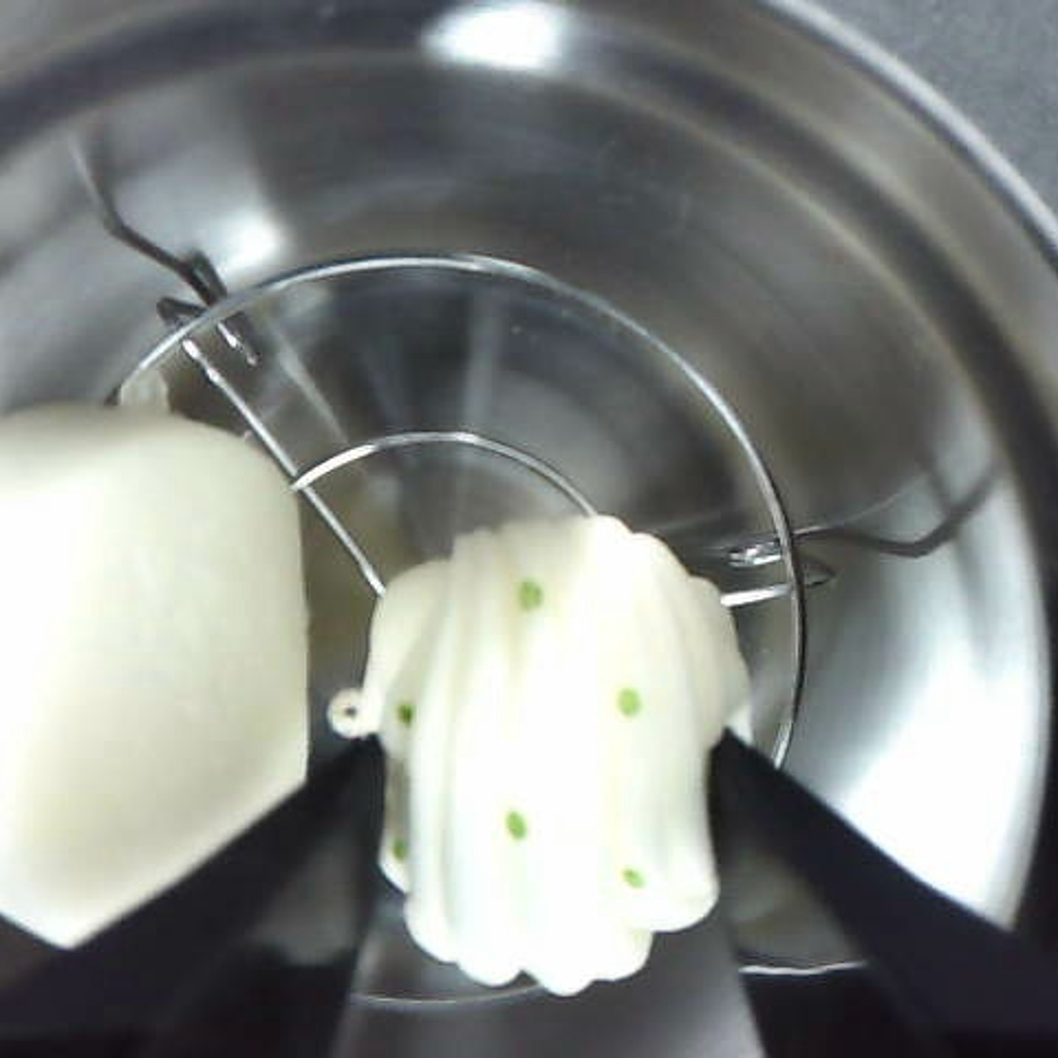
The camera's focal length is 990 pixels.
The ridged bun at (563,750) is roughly 2 inches across.
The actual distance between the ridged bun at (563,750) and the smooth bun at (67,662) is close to 2 inches.
